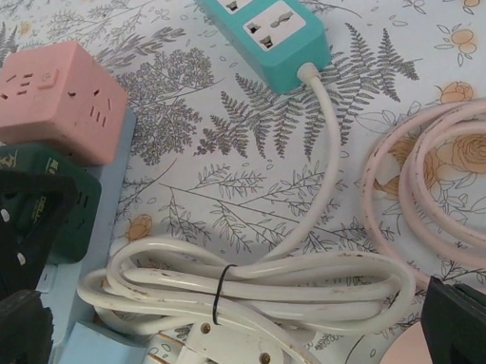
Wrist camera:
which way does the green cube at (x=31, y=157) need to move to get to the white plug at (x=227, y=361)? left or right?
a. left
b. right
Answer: b. right
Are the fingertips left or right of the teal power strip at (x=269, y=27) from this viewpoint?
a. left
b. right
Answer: a. left
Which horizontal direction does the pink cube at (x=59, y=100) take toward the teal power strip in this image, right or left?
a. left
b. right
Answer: b. right
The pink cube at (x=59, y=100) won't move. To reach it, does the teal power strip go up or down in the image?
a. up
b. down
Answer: b. down
